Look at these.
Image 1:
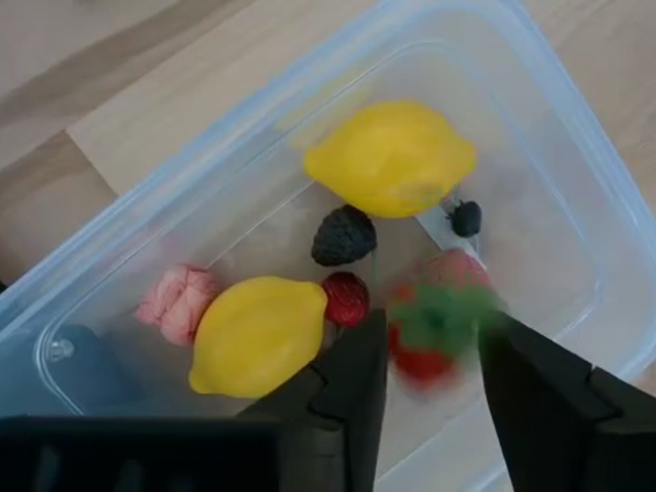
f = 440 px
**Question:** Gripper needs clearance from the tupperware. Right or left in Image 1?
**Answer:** left

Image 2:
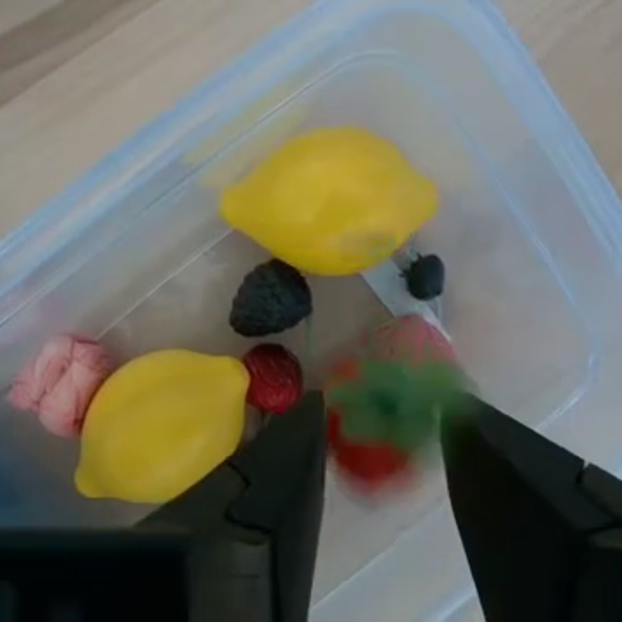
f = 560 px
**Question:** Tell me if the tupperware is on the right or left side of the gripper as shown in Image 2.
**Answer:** right

